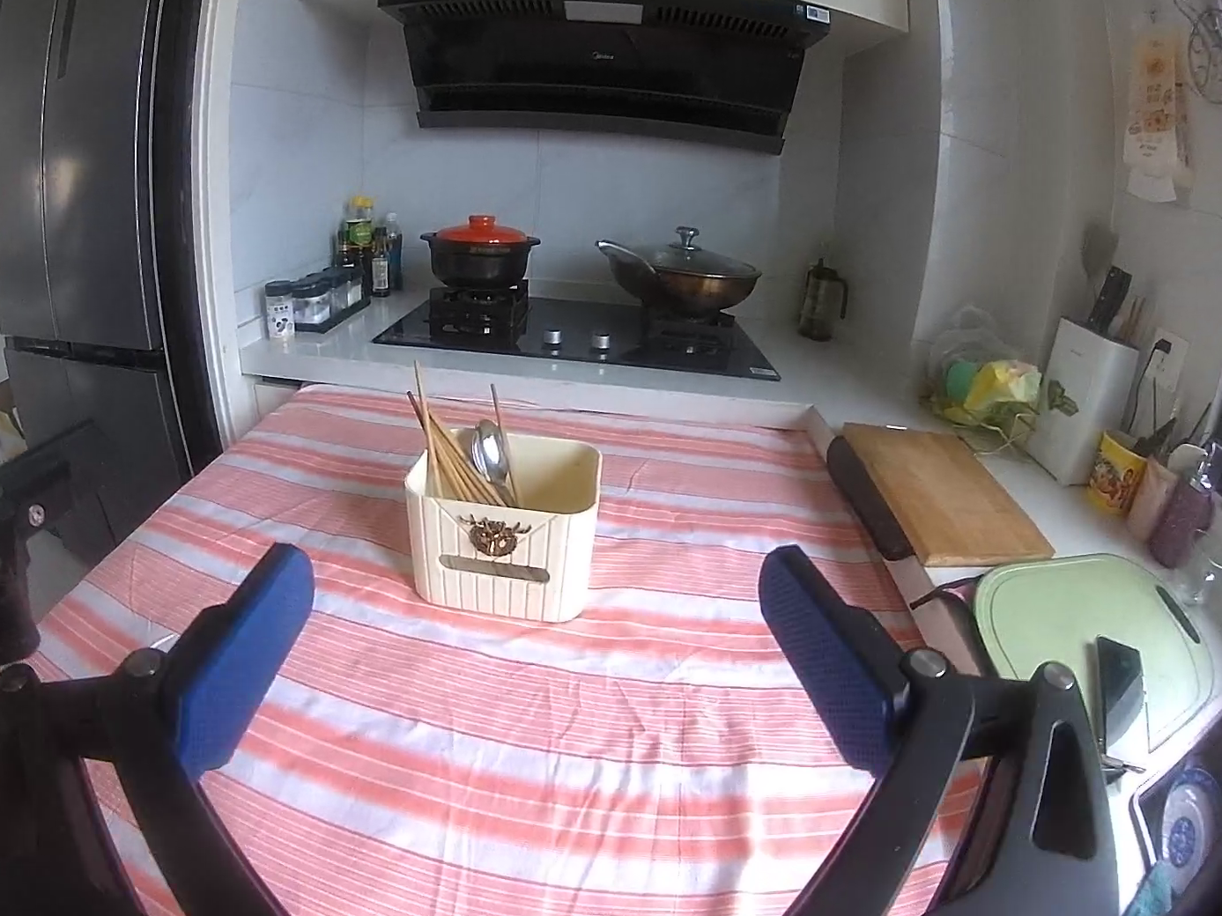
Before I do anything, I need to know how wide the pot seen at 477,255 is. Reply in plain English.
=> About 20 centimeters.
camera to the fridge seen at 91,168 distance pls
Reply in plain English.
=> It's about 76 centimeters away.
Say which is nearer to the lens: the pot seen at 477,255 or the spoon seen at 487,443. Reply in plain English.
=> Closer: the spoon
